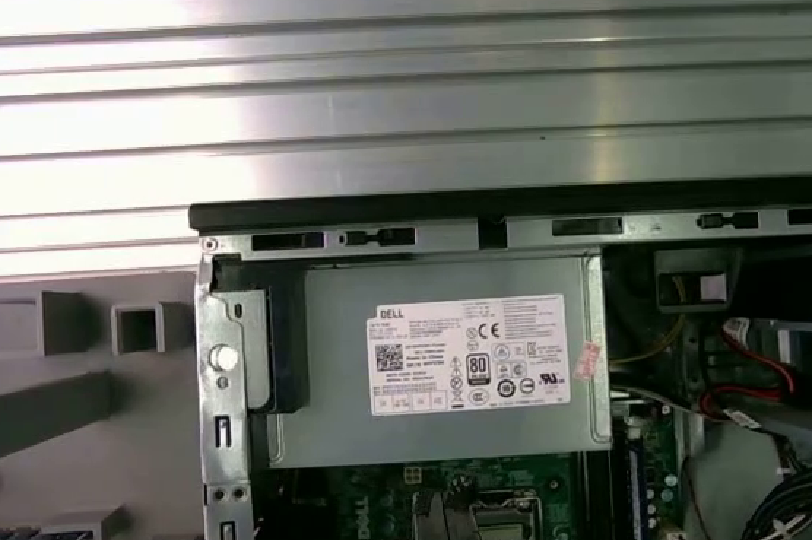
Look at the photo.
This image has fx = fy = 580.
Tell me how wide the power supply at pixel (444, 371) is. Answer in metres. Just about 0.076 m.
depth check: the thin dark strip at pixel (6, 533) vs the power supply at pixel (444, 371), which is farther Probably the thin dark strip.
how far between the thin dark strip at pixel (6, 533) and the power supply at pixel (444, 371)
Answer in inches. Roughly 12.5 in in a straight line.
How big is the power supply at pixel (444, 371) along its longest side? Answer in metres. It measures roughly 0.107 m.
